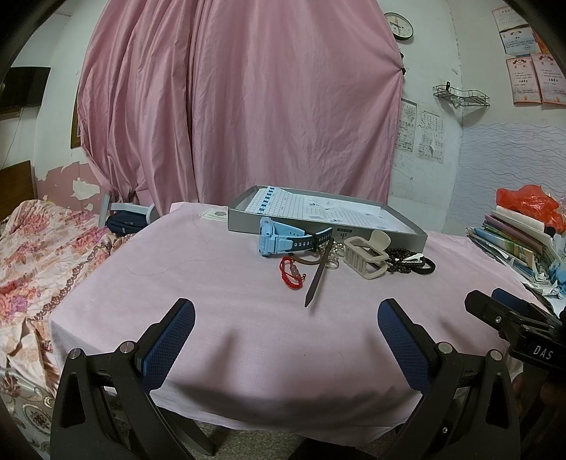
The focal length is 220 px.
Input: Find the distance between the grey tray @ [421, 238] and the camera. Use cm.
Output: 31.8 cm.
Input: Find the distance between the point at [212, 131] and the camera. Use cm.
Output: 78.6 cm.
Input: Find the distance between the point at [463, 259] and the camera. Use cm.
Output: 32.9 cm.
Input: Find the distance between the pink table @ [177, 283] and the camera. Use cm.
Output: 19.7 cm.
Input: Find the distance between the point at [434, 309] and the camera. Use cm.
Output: 19.3 cm.
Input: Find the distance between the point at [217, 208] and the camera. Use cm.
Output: 42.9 cm.
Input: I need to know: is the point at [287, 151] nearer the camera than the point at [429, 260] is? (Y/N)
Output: N.
